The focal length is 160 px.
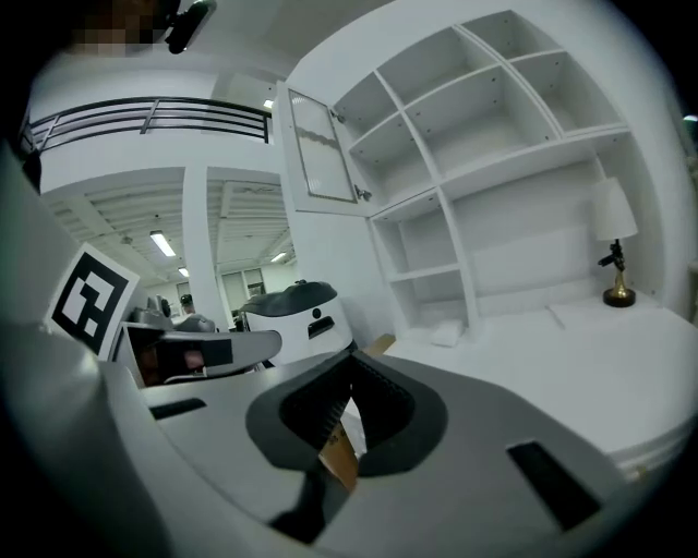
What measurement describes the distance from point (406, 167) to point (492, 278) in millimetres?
650

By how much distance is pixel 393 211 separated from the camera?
56.9 cm

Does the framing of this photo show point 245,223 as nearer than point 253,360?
No

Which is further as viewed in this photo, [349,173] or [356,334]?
[356,334]

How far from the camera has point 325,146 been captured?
533 mm

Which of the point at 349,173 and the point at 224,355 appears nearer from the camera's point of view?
the point at 224,355

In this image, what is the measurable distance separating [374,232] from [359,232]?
42.2cm

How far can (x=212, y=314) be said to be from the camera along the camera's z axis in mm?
1065

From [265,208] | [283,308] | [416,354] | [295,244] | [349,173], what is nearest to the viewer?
[416,354]

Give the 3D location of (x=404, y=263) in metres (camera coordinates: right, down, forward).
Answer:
(0.247, -0.056, 0.746)

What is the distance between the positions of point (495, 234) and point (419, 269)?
0.375m

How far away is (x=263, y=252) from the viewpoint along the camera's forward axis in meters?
5.144

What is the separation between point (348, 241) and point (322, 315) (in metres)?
0.537

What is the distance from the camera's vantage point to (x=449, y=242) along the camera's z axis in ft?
2.154

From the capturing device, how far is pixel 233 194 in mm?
2113

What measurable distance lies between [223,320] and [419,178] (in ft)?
5.447

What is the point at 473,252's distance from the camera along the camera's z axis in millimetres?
602

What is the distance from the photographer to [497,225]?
51.6 cm

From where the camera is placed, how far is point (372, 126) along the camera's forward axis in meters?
0.743

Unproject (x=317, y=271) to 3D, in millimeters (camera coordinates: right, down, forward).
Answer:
(-294, -29, 1441)

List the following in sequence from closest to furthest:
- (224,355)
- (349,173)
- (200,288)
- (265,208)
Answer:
(224,355) → (349,173) → (200,288) → (265,208)

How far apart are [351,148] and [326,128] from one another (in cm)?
14.3

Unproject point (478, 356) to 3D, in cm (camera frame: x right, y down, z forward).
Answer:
(36.5, 23.5, 37.5)
